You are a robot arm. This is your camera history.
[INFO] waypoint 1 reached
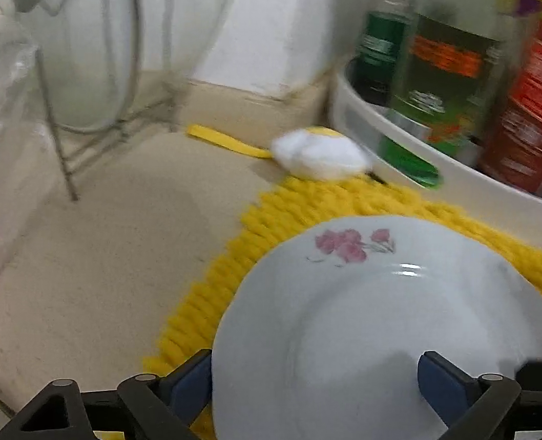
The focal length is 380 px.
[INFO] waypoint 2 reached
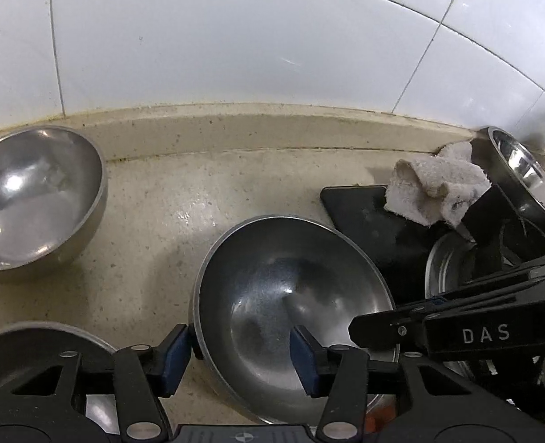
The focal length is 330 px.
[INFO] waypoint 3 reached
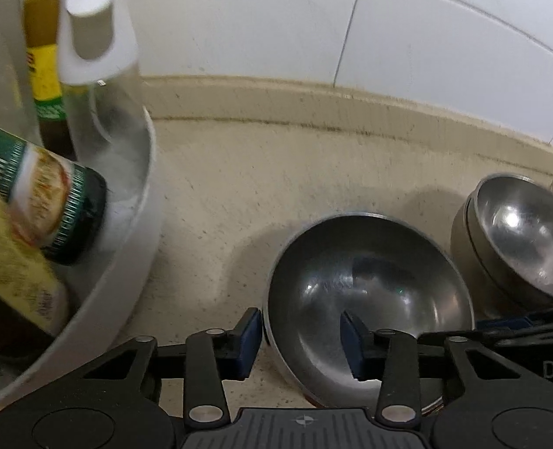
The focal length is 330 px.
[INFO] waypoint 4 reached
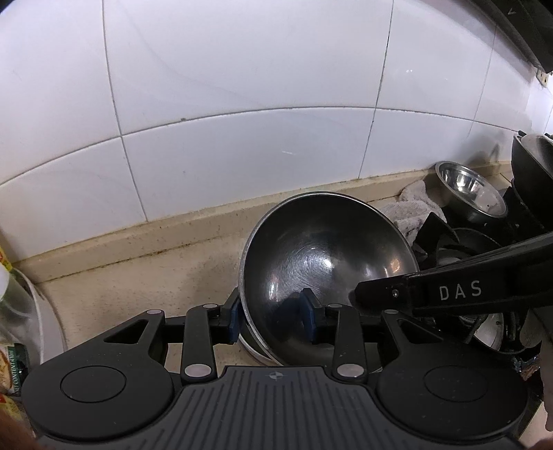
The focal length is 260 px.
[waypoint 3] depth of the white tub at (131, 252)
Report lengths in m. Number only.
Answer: 0.155
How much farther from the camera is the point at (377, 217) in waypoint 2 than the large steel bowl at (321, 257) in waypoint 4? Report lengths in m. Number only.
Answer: 0.119
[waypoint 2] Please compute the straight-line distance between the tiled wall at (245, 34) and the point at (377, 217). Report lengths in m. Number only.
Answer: 0.191
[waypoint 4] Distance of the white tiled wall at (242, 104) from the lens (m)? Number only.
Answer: 0.258
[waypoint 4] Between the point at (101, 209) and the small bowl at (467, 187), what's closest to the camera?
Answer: point at (101, 209)
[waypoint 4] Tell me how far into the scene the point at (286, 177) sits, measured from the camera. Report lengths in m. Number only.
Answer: 0.353
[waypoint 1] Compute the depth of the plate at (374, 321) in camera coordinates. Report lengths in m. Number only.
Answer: 0.152
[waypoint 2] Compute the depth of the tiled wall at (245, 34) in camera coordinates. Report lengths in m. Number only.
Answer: 0.226
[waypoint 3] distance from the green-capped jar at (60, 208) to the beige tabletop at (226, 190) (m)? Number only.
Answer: 0.139
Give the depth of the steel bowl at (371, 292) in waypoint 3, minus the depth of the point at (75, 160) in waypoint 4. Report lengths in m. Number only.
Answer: -0.046
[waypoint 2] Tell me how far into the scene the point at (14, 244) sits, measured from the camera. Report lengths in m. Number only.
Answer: 0.170
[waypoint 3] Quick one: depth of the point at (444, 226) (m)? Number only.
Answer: 0.266
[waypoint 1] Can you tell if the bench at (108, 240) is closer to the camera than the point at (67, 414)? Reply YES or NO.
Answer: NO.
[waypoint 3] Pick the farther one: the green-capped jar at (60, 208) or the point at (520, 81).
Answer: point at (520, 81)
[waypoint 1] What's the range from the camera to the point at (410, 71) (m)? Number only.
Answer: 0.234
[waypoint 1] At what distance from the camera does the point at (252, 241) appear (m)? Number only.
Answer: 0.223
